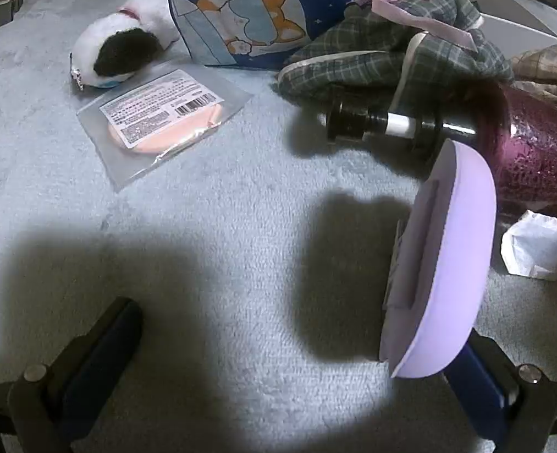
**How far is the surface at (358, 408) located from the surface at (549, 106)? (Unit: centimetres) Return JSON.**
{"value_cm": 13.4}

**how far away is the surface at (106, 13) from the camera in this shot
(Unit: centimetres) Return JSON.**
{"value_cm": 22.6}

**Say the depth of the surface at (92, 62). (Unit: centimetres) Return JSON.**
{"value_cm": 13.7}

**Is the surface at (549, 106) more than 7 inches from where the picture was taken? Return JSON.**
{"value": false}

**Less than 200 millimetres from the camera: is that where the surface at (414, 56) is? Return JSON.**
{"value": true}

